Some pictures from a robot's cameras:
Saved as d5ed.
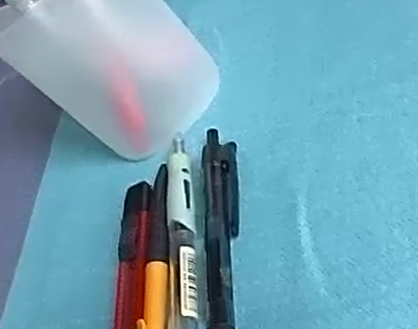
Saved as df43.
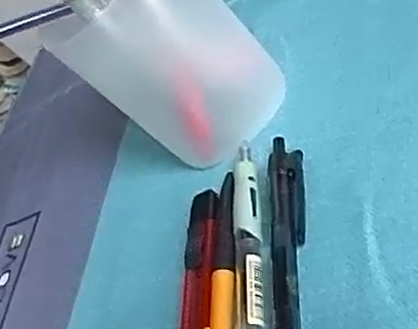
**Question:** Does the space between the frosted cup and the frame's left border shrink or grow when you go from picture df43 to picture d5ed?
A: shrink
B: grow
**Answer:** A: shrink

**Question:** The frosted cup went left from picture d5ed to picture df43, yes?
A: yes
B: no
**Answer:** B: no

